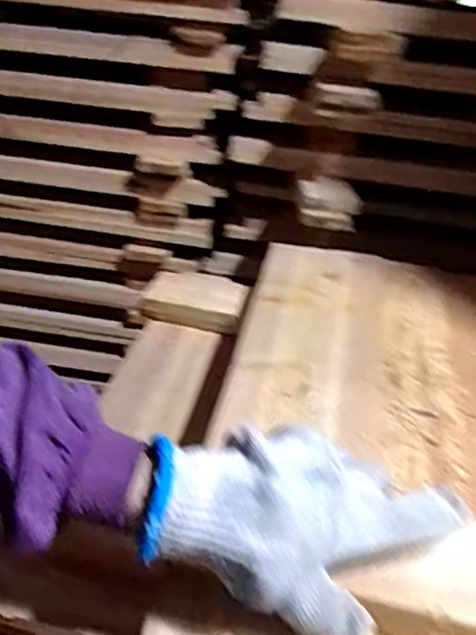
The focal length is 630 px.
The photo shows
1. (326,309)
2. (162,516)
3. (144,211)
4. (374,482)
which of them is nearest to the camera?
(162,516)

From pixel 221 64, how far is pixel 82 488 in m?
0.65

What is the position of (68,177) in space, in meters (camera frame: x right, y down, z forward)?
(-0.239, -0.197, 0.873)

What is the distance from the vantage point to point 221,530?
294 mm

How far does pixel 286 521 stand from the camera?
303 mm

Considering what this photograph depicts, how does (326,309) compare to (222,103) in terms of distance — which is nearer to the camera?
(326,309)

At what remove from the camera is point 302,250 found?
71.8 cm

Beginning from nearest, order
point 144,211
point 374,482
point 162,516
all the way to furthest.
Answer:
point 162,516 < point 374,482 < point 144,211

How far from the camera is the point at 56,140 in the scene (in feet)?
2.81

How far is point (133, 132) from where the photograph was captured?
842mm

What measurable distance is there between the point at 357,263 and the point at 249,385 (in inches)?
9.83

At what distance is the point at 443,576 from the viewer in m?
0.34

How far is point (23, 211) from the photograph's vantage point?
0.90 meters

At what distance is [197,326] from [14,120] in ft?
1.39

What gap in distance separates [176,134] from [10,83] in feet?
0.75

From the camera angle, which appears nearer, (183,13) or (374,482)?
(374,482)

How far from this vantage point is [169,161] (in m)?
0.86

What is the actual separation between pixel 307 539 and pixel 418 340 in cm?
31.3

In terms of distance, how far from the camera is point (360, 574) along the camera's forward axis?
0.34 metres

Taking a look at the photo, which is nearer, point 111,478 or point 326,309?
point 111,478

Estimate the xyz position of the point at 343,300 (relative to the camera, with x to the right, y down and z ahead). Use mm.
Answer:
(102, -17, 626)

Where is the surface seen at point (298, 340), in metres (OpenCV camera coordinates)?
(0.052, 0.020, 0.565)

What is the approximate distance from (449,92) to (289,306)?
36.2 centimetres
